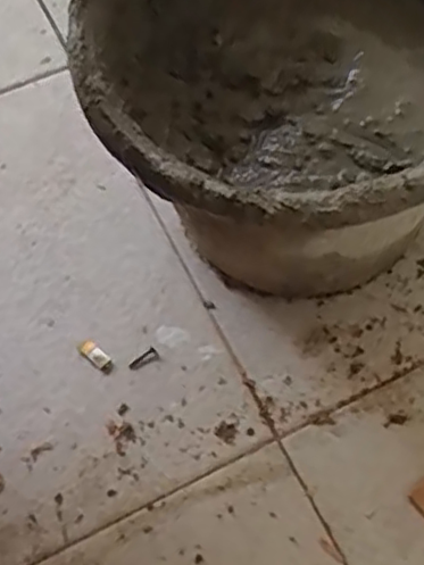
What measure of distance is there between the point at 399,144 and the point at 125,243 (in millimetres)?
237

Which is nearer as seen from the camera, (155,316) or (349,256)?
(349,256)

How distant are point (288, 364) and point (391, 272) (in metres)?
0.11

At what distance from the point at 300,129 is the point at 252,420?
0.21 m

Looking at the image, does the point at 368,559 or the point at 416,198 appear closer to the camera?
the point at 416,198

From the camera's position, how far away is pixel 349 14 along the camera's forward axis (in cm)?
53.2

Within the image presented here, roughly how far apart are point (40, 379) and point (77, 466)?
0.07 m

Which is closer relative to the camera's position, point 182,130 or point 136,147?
point 136,147

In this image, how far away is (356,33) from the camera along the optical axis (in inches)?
20.75

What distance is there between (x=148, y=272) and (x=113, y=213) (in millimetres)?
68

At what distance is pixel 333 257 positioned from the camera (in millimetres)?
481

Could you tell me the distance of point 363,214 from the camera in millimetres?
376

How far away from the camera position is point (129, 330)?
564 mm

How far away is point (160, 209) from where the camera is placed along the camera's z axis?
1.983 ft

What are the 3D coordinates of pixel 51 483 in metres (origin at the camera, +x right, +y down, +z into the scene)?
(-0.110, 0.139, 0.515)

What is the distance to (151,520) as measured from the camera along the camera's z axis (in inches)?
19.52

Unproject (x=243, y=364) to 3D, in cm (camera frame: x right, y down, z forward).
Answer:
(2.4, 6.1, 54.2)

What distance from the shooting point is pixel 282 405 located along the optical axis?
526mm

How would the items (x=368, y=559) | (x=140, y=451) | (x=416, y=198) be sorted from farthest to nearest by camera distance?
(x=140, y=451), (x=368, y=559), (x=416, y=198)

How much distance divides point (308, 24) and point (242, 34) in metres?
0.05

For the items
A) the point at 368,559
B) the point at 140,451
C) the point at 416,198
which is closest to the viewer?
the point at 416,198

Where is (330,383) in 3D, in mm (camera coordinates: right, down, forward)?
(87, 74, 530)

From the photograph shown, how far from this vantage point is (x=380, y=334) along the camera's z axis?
54.1 cm
